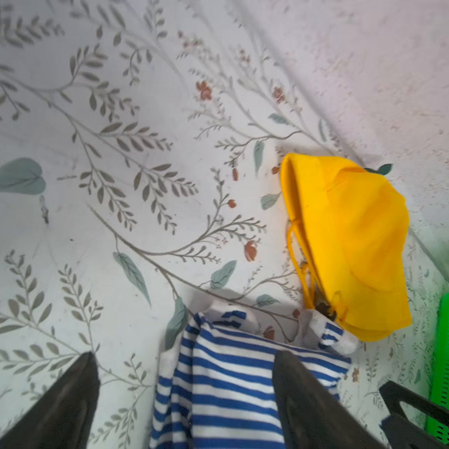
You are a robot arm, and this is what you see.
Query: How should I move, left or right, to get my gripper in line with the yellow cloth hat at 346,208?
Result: right
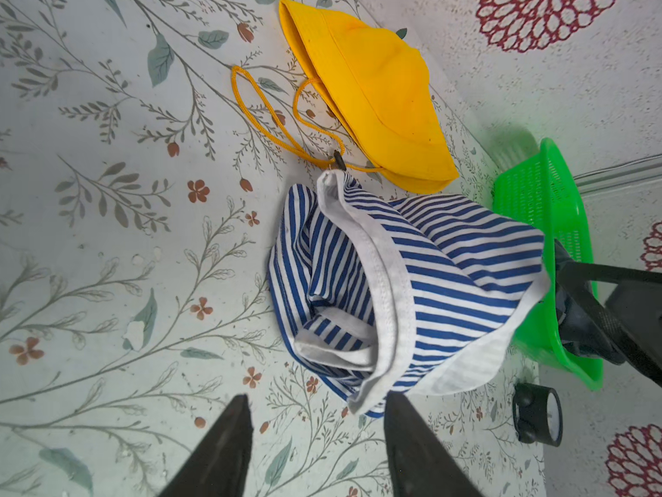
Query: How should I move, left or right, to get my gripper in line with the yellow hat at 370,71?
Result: right
